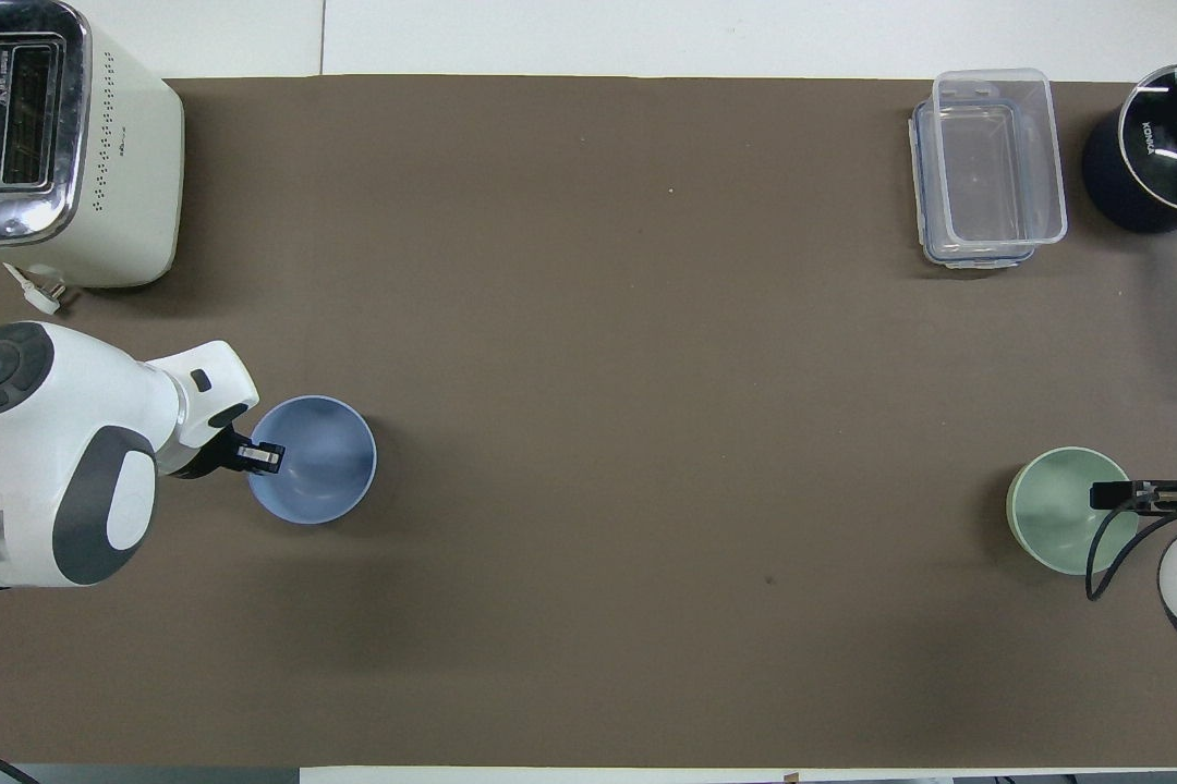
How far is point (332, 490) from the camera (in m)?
0.83
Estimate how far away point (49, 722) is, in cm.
81.4
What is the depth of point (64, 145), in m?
0.72
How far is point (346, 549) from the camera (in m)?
0.84
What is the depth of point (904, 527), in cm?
84.3
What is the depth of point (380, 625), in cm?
83.4
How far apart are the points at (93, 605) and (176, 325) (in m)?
0.33
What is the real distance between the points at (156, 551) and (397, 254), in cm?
43.1
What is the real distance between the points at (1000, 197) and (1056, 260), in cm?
9.9
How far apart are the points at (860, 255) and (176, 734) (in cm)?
93.5
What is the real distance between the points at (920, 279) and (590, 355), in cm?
39.8
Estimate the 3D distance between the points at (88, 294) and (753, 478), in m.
0.81
